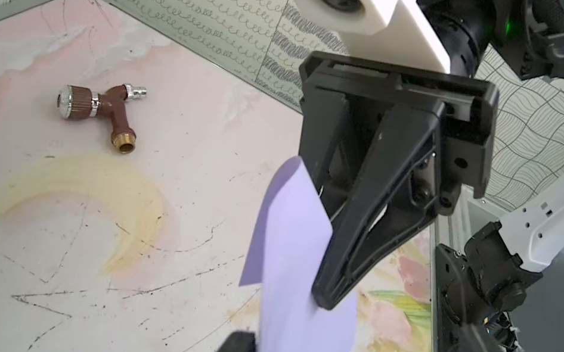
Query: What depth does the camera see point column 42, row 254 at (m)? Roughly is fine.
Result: About 0.45m.
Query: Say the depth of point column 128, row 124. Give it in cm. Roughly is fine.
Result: It's roughly 56cm from the lens.
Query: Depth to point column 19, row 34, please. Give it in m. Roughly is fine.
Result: The camera is 0.61m from point column 19, row 34.
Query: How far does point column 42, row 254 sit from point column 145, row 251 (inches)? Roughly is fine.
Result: Somewhere around 4in.
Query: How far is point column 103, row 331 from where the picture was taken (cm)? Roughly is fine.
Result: That's 42cm.
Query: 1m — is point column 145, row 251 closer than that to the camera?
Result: Yes
